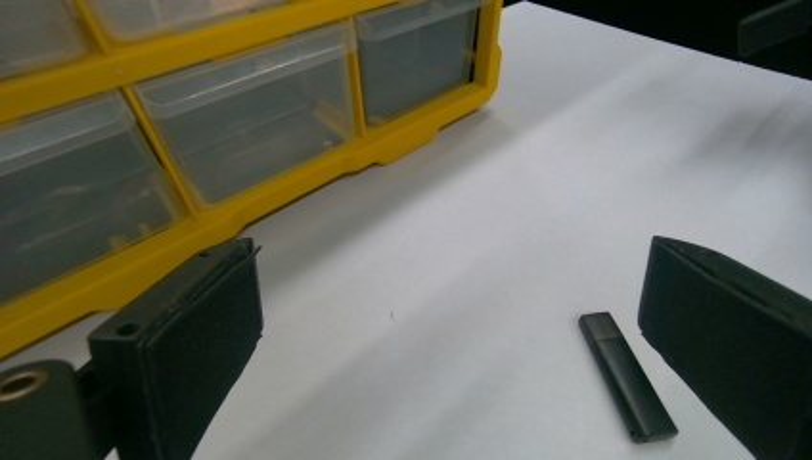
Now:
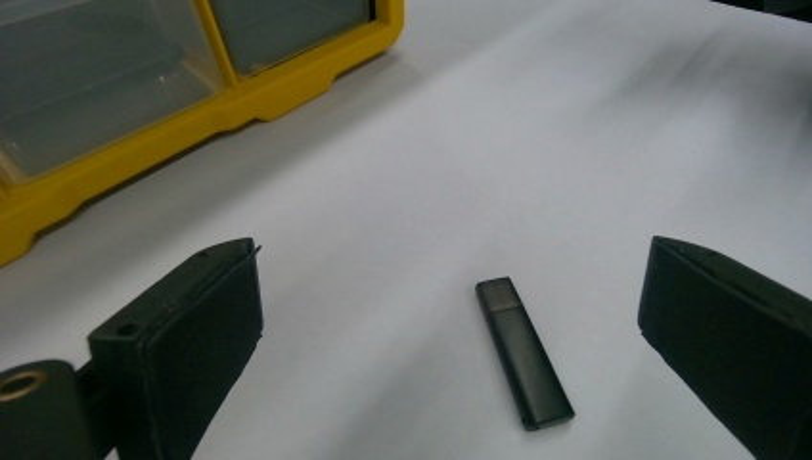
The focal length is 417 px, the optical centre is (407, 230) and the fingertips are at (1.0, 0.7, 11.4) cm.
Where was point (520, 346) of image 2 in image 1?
[623, 370]
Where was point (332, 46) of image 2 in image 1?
[438, 104]
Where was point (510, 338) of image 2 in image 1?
[614, 363]
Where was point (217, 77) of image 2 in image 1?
[350, 127]
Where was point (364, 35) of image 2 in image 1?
[465, 95]
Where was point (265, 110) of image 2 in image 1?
[383, 156]
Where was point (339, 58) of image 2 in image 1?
[445, 114]
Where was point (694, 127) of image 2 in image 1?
[767, 187]
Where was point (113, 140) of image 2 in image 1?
[269, 177]
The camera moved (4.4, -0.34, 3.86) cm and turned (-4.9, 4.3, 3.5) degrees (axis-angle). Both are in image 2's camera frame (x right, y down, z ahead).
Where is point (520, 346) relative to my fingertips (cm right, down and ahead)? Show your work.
In image 1: (623, 370)
Lens distortion: small
Corrected for the turn = (623, 370) rotated by (4.9, -4.3, -3.5) degrees = (587, 316)
Disparity in x = 587 - 520 = 67 px
Pixels from centre = 587 - 407 = 180 px
Depth = (focal length * move right - pixels from centre * move ahead) / disparity = (417 * 4.4 - 180 * 3.86) / 67 = (1834.8 - 694.8) / 67 = 1140 / 67 = 17.0 cm
Right of the camera = (x - centre x) * depth / focal length = (520 - 407) * 17.0 / 417 = 4.6 cm
Down from the camera = (y - centre y) * depth / focal length = (346 - 230) * 17.0 / 417 = 4.7 cm
Offset = (right, down, depth) - fingertips = (4.6, 4.7, 17.0) - (1.0, 0.7, 11.4) = (3.6, 4.0, 5.6) cm
Is that point where the fingertips would close? no
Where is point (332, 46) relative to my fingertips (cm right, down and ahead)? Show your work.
In image 1: (438, 104)
Lens distortion: small
Corrected for the turn = (438, 104) rotated by (4.9, -4.3, -3.5) degrees = (398, 64)
Disparity in x = 398 - 332 = 66 px
Pixels from centre = 398 - 407 = -9 px
Depth = (focal length * move right - pixels from centre * move ahead) / disparity = (417 * 4.4 - (-9) * 3.86) / 66 = (1834.8 - (-34.74)) / 66 = 1869.54 / 66 = 28.3 cm
Right of the camera = (x - centre x) * depth / focal length = (332 - 407) * 28.3 / 417 = -5.1 cm
Down from the camera = (y - centre y) * depth / focal length = (46 - 230) * 28.3 / 417 = -12.5 cm
Offset = (right, down, depth) - fingertips = (-5.1, -12.5, 28.3) - (1.0, 0.7, 11.4) = (-6.1, -13.2, 16.9) cm
Is that point where the fingertips would close? no
